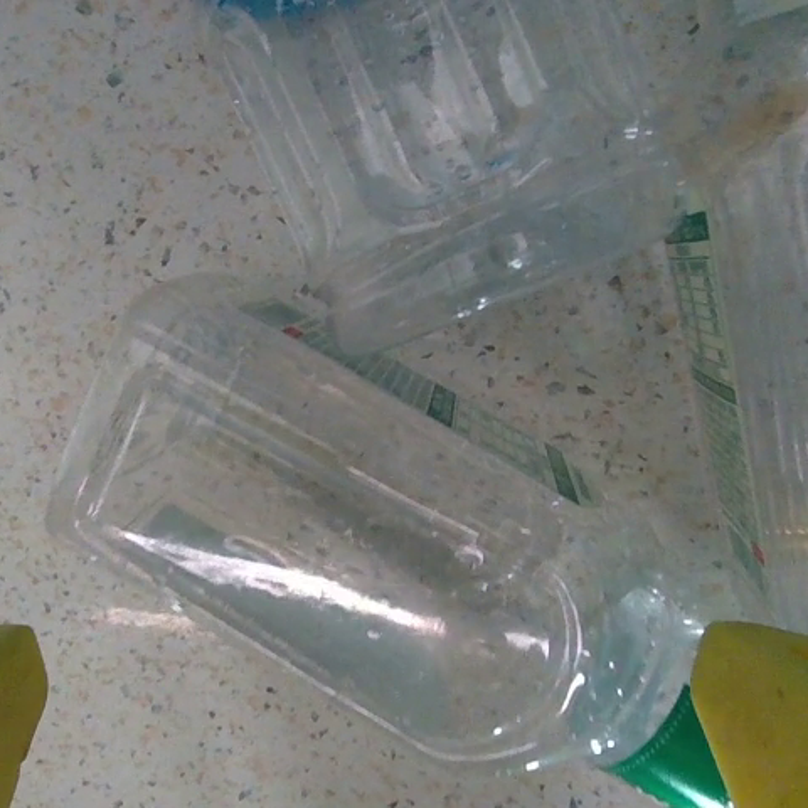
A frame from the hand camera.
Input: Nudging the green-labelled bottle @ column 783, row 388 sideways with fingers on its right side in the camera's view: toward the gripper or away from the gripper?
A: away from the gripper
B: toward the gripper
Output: B
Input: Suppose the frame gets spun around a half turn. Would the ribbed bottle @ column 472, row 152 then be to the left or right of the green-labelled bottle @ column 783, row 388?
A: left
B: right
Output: B
